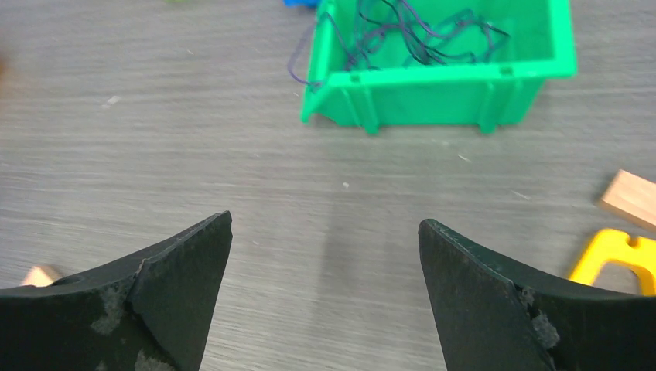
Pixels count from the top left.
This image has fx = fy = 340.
Q1. Which is nearer the gripper, the small wooden block @ (42, 276) or the green plastic bin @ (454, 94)?
A) the green plastic bin B) the small wooden block
A1. A)

